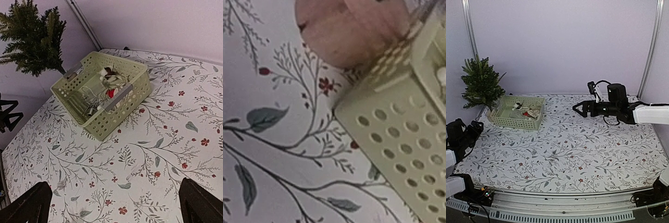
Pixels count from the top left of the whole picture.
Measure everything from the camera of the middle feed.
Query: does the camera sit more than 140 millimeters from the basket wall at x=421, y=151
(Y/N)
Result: Y.
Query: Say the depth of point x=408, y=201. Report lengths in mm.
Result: 277 millimeters.
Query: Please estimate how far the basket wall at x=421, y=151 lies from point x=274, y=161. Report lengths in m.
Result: 0.094 meters.
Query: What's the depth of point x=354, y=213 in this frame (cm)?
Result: 24.6 centimeters.
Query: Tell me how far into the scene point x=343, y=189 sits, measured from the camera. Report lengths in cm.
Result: 24.7 centimeters.
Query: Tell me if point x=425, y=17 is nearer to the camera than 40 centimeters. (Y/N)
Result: Y.
